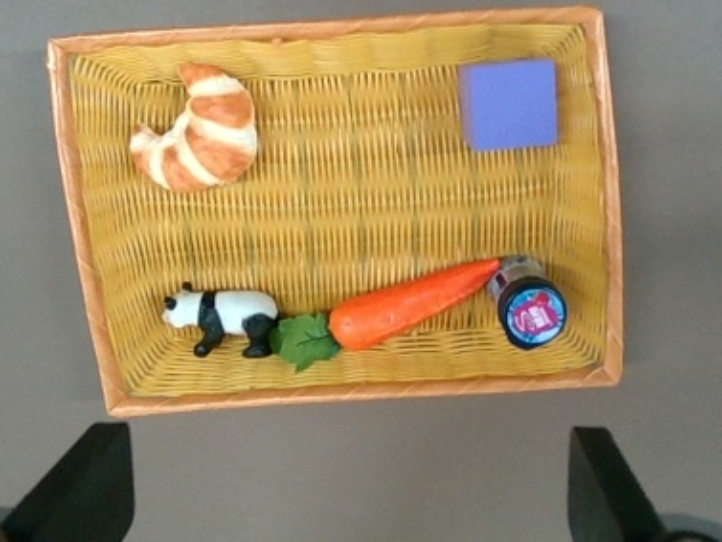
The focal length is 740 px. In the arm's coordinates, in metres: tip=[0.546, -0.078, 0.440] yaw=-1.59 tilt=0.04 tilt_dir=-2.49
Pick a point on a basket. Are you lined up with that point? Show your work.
Basket: pixel (362, 196)
Going straight down, the gripper lands at: (372, 204)
Gap right in the image: about -0.007 m
Gap up in the image: about 0.007 m
Image right, in the arm's axes = (cos(yaw), sin(yaw)) = (cos(-1.59), sin(-1.59)) = (-0.019, -1.000)
Image up, in the arm's axes = (-sin(yaw), cos(yaw)) = (1.000, -0.019)
Move = gap right * image right + gap up * image up = -0.007 * (-0.019, -1.000) + 0.007 * (1.000, -0.019) = (0.007, 0.007) m
Goal = tip + move = (0.546, -0.078) + (0.007, 0.007) = (0.553, -0.071) m
Distance to move = sqrt(0.007^2 + 0.007^2) = 0.010 m
Lined up (within 0.02 m)? 0.010 < 0.02, so yes
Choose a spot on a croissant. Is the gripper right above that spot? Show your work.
Croissant: pixel (209, 144)
Going straight down, the gripper lands at: (372, 204)
Gap right in the image: about -0.117 m
Gap up in the image: about 0.053 m
Image right, in the arm's axes = (cos(yaw), sin(yaw)) = (cos(-1.59), sin(-1.59)) = (-0.019, -1.000)
Image up, in the arm's axes = (-sin(yaw), cos(yaw)) = (1.000, -0.019)
Move = gap right * image right + gap up * image up = -0.117 * (-0.019, -1.000) + 0.053 * (1.000, -0.019) = (0.055, 0.116) m
Goal = tip + move = (0.546, -0.078) + (0.055, 0.116) = (0.601, 0.038) m
Distance to move = sqrt(0.055^2 + 0.116^2) = 0.128 m
Lined up (within 0.02 m)? 0.128 >= 0.02, so no
